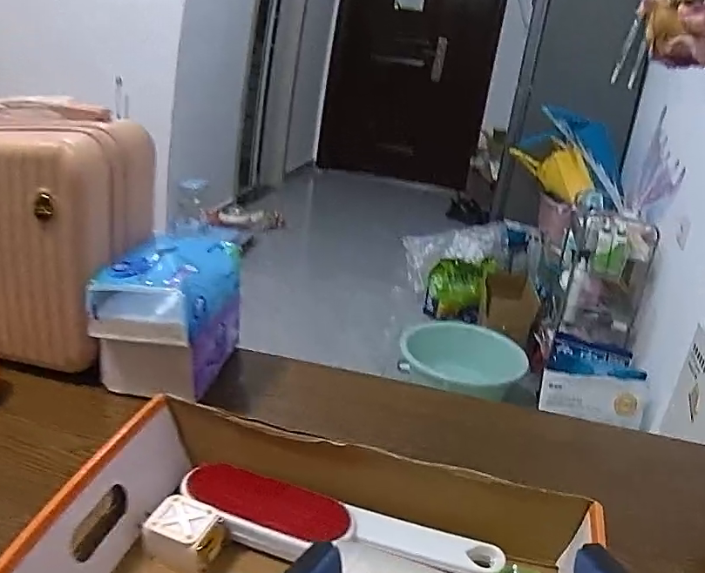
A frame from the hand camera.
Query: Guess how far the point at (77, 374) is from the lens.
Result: 61.8 cm from the camera.
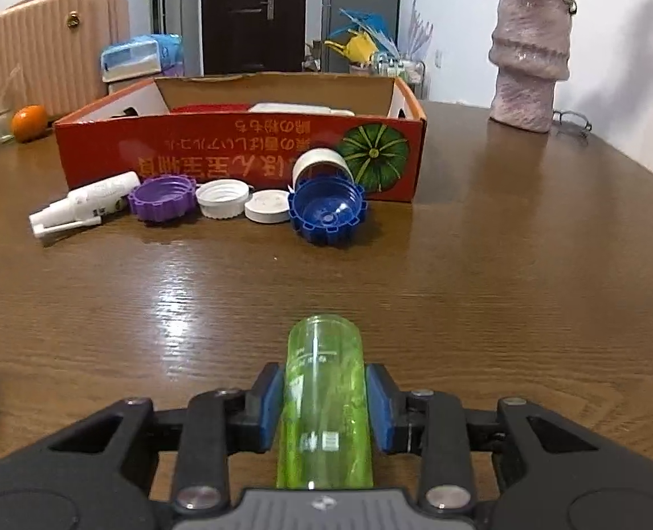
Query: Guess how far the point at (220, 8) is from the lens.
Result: 408.9 cm from the camera.
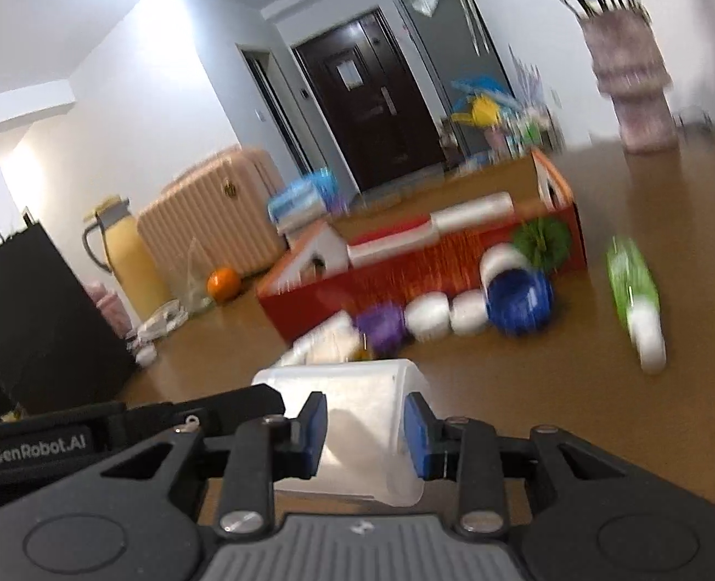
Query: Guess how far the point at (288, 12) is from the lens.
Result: 410.7 cm from the camera.
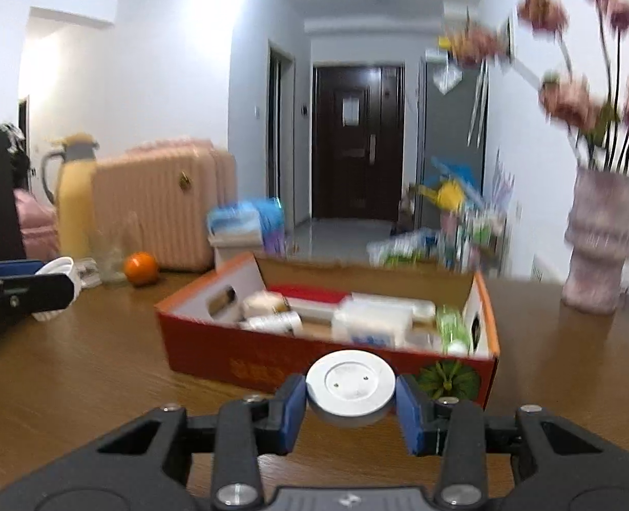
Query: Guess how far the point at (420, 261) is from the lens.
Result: 262.0 cm from the camera.
